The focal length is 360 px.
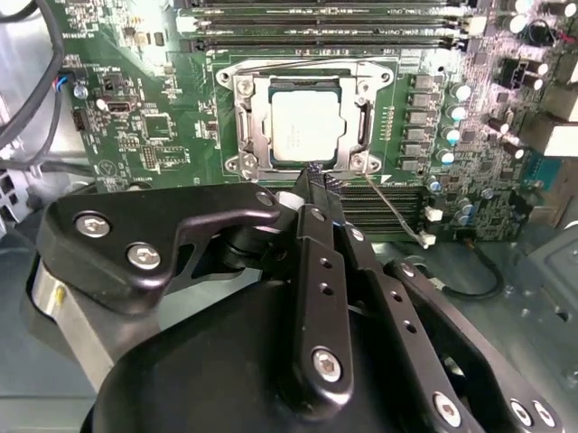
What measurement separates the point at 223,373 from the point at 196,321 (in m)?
0.012

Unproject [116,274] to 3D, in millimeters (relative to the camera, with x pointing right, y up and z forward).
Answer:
(-31, -11, 66)

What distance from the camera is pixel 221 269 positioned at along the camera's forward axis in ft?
0.350

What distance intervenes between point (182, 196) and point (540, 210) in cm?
23.1

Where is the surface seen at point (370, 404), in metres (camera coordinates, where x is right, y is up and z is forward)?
(0.016, -0.036, 0.067)

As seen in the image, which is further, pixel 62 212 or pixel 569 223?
pixel 569 223

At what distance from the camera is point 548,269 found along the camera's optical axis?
202mm

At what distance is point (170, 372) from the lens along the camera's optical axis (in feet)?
0.186

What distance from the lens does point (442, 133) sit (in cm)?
22.4

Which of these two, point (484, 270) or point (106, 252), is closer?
point (106, 252)

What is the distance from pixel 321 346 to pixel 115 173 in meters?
0.221

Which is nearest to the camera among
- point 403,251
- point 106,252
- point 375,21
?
point 106,252

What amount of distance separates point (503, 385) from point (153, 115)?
0.714 ft

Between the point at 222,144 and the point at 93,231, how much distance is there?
0.168 metres

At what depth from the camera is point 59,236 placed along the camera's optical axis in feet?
0.218

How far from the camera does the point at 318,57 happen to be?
0.201 metres

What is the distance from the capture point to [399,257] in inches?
10.25

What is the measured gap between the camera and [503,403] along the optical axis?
2.99 inches

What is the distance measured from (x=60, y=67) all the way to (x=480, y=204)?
0.283m

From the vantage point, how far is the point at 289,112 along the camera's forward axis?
212mm

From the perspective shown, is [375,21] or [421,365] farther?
[375,21]

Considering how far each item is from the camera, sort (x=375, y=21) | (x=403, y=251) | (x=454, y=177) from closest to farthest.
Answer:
1. (x=375, y=21)
2. (x=454, y=177)
3. (x=403, y=251)

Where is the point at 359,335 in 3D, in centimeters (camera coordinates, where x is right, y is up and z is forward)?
(1.7, -2.8, 8.3)
